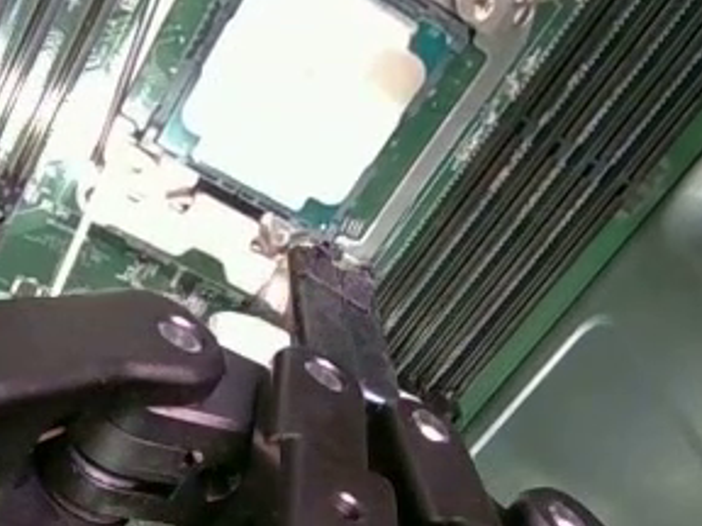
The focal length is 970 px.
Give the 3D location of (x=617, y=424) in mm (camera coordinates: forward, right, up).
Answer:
(223, 60, -37)

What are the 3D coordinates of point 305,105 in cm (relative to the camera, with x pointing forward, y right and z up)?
(21.6, -1.0, 3.4)

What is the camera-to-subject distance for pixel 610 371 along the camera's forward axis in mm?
235

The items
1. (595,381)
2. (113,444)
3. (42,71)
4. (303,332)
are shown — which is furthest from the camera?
(595,381)

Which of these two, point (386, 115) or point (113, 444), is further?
point (386, 115)

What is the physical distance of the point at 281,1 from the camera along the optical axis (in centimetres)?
20.6

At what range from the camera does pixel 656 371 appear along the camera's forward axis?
22.1 centimetres

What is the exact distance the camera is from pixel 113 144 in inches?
8.62

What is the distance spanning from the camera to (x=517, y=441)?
0.253 meters

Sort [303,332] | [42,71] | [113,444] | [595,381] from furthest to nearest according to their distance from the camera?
[595,381] → [42,71] → [303,332] → [113,444]

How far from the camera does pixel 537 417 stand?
251mm

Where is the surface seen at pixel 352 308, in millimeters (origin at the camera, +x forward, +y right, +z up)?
(152, 0, -7)

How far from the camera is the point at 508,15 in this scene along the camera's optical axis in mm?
218

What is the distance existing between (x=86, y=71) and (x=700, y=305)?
144mm

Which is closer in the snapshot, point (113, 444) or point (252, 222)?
point (113, 444)

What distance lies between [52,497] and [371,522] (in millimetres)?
38

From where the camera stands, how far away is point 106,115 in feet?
0.712

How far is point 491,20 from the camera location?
0.214 meters

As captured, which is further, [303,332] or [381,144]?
[381,144]

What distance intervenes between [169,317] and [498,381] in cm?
16.1

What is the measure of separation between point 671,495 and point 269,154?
4.39 inches

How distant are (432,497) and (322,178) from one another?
0.124m

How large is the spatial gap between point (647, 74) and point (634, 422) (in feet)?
0.255
